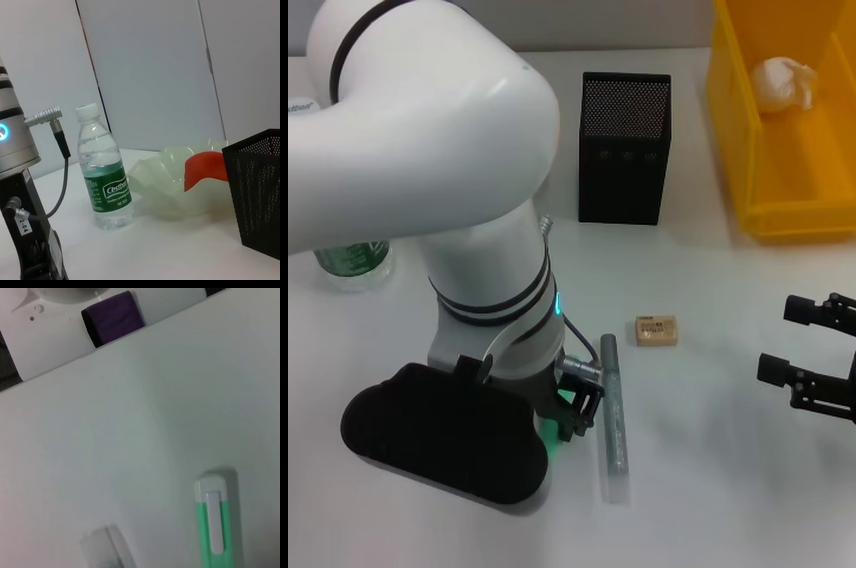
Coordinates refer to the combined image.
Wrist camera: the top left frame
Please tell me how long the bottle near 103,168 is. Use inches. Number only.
6.9

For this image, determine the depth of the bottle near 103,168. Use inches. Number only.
19.0

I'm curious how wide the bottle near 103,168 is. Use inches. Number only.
2.3

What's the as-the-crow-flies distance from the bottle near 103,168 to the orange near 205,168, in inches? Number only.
5.4

